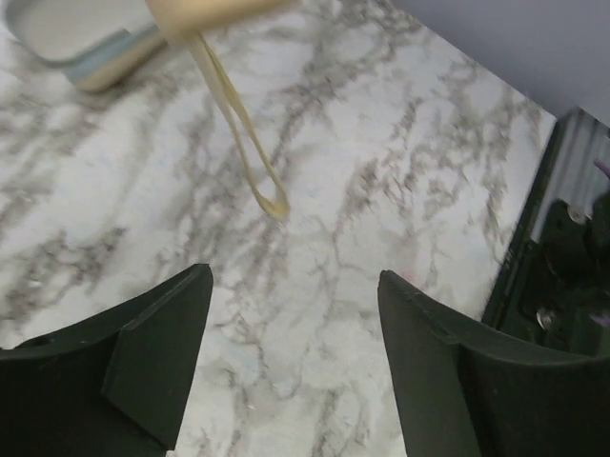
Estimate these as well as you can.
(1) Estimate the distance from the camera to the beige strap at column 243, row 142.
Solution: 446 millimetres
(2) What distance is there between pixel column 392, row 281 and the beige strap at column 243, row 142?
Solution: 355 millimetres
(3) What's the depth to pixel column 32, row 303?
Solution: 328 millimetres
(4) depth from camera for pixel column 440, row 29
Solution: 633 millimetres
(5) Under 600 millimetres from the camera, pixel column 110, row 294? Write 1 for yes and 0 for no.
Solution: 1
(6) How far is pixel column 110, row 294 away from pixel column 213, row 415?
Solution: 147 millimetres
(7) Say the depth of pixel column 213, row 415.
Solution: 332 millimetres
